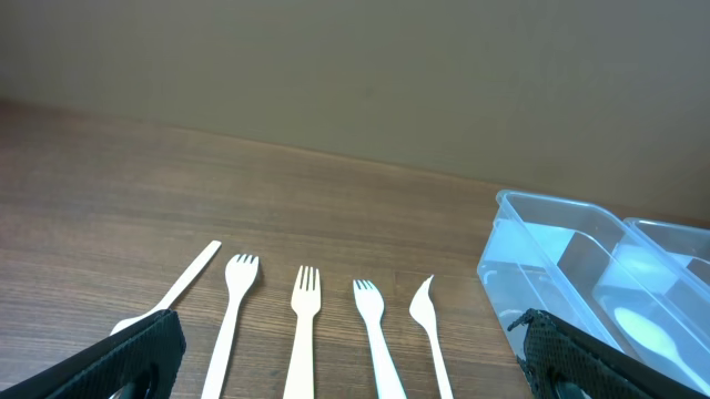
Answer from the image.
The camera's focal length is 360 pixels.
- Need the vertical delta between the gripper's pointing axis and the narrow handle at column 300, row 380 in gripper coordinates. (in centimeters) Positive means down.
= +15.8
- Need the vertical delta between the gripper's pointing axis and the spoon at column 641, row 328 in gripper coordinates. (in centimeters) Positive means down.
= +19.2
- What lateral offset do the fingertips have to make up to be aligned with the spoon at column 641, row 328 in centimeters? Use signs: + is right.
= +27.9
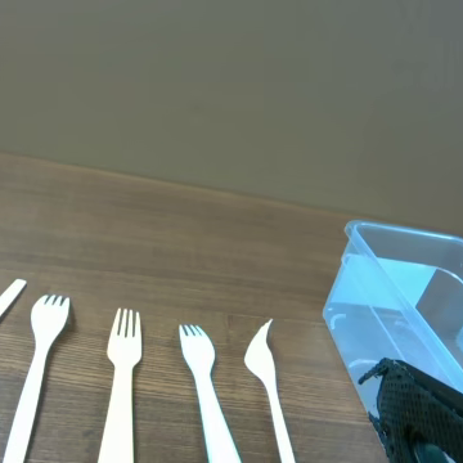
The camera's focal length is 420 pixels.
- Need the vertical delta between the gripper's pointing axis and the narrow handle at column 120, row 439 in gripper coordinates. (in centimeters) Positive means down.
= +15.8
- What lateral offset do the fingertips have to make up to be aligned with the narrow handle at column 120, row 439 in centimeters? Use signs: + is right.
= -3.8
